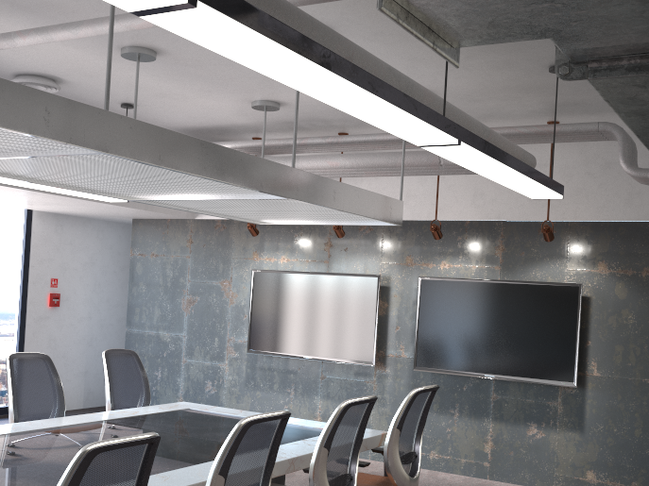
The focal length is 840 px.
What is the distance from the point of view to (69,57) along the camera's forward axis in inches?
244

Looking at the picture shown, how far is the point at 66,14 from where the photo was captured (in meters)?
5.23

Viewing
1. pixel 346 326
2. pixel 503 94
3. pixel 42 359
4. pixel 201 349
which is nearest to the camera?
pixel 42 359

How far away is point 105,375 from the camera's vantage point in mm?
6594

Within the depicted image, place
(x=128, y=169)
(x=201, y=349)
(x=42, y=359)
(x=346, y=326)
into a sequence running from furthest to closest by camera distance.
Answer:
(x=201, y=349) → (x=346, y=326) → (x=42, y=359) → (x=128, y=169)

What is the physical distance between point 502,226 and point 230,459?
5211mm

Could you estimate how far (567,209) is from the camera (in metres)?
7.98

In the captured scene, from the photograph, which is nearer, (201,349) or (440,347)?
(440,347)

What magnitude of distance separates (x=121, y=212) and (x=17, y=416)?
173 inches

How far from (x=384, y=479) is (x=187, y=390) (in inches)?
187

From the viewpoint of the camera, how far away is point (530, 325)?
7916 mm

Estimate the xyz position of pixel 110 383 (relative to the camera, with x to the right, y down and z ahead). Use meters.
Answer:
(-1.70, 1.12, 6.57)

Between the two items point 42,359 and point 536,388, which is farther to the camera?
point 536,388

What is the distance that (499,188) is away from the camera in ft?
27.3

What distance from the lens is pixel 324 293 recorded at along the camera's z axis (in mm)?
9039

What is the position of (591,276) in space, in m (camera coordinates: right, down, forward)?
(2.47, 0.31, 7.81)

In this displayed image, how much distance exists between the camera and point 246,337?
379 inches

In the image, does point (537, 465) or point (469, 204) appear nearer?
point (537, 465)

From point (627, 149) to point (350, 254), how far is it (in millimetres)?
3383

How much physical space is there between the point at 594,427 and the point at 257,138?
14.6 ft

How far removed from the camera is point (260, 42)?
2531 millimetres

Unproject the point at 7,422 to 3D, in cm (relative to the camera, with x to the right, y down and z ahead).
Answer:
(-373, 211, 967)

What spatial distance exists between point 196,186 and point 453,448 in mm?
4565
